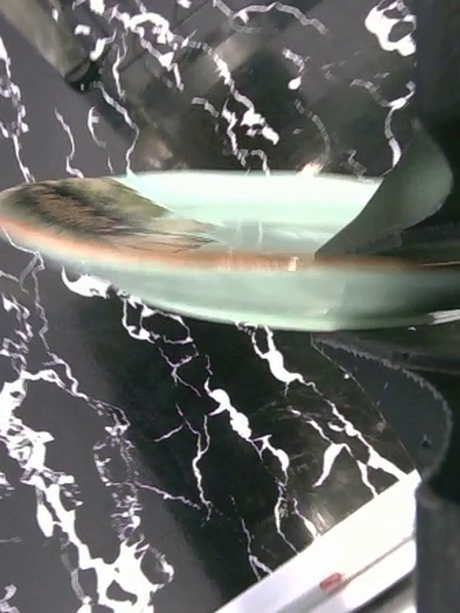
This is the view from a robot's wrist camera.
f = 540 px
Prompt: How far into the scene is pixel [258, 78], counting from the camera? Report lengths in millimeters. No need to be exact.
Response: 299 millimeters.

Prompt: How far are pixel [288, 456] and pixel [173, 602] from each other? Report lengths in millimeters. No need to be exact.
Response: 89 millimeters.

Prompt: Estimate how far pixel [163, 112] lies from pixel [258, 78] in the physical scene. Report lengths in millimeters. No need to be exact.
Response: 58 millimeters.

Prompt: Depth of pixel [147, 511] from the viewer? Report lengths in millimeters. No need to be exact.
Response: 271 millimeters.

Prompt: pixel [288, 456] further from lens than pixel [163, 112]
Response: No.

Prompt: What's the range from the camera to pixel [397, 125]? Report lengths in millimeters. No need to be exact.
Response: 270 millimeters.

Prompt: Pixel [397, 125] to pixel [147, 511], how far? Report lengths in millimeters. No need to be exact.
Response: 233 millimeters.

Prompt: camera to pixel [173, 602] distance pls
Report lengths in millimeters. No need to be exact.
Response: 258 millimeters.

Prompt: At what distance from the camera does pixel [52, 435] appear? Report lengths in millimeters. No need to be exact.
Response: 293 millimeters.

